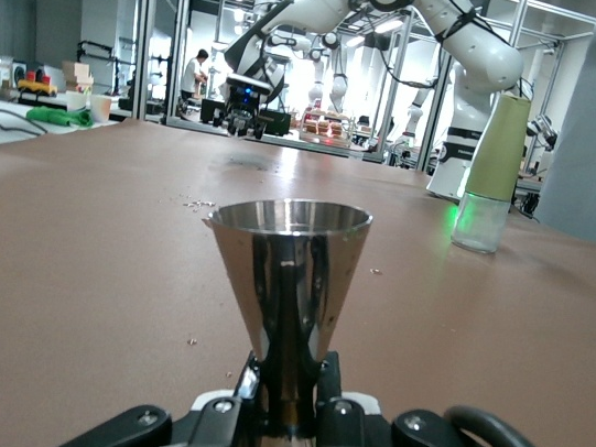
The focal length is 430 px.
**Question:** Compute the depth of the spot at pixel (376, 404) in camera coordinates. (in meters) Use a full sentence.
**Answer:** The spot at pixel (376, 404) has a depth from the camera of 0.138 m.

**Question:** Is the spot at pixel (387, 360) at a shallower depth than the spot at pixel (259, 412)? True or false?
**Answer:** False

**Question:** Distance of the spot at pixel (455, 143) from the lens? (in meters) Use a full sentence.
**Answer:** The image puts the spot at pixel (455, 143) at a depth of 1.097 m.

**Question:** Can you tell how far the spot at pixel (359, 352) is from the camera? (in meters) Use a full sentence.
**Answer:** In camera coordinates, the spot at pixel (359, 352) has a depth of 0.299 m.

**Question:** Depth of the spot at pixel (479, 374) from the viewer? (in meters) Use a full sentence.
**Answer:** From the lens, the spot at pixel (479, 374) is about 0.295 m away.

